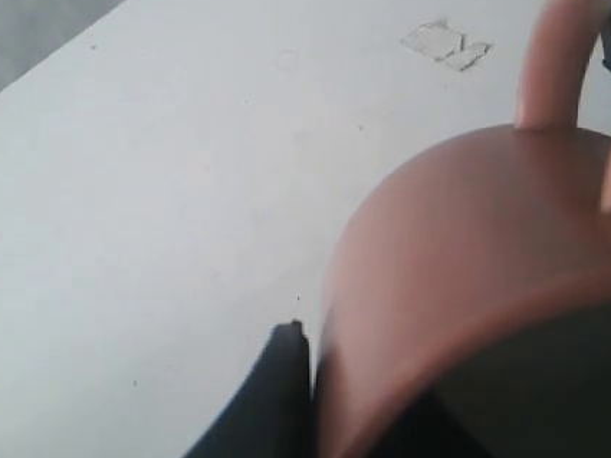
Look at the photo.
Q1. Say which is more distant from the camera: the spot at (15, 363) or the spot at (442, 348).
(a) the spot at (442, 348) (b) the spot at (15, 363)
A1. b

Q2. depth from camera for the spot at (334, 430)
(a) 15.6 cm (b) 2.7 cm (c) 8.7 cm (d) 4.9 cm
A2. c

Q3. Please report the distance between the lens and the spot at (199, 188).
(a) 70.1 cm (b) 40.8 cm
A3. b

